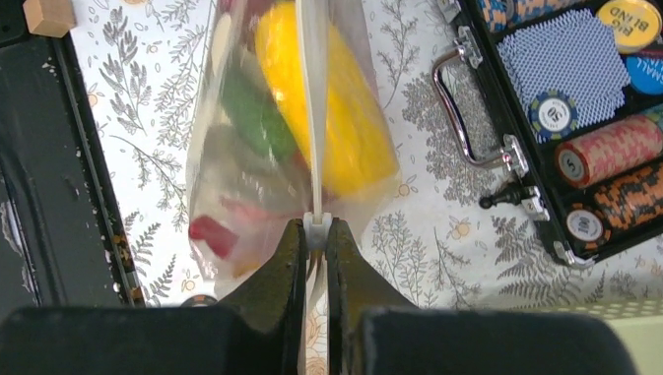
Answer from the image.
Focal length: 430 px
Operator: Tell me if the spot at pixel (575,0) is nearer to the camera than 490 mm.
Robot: Yes.
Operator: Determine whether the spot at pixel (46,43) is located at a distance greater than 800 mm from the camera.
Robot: No.
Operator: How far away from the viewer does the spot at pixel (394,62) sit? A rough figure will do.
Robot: Approx. 371 mm.
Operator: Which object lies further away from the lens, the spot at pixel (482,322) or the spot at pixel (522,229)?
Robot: The spot at pixel (522,229).
